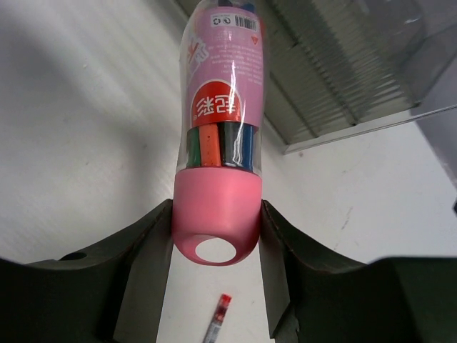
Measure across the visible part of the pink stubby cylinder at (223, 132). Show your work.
Actual size ≈ 4.0 cm
Opposite edges: (181, 130), (260, 134)
Size in the image = sqrt((260 - 181)^2 + (134 - 130)^2) = 79 px
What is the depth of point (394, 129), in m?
0.429
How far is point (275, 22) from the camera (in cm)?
22.4
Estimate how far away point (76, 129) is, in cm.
24.6
